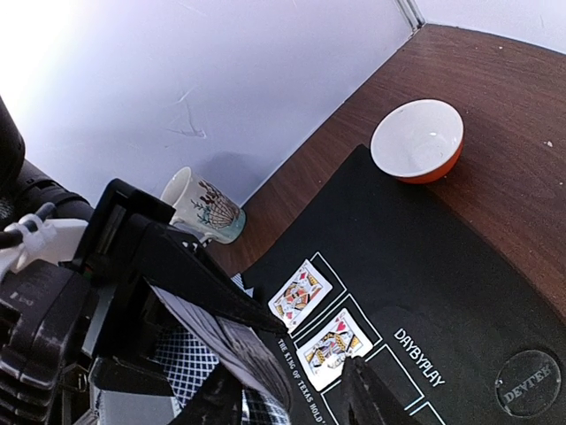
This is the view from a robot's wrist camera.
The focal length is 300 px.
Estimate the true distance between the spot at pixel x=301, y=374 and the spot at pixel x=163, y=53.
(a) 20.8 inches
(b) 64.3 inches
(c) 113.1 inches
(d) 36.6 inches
a
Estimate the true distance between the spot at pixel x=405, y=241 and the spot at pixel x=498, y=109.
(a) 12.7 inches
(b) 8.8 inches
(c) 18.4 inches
b
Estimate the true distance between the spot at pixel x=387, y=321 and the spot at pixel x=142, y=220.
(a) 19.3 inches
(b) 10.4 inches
b
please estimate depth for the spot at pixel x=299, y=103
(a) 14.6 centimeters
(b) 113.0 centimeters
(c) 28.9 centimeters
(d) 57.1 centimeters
d
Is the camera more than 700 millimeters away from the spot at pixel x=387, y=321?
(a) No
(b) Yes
a
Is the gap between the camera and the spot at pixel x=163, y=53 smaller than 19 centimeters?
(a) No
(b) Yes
a
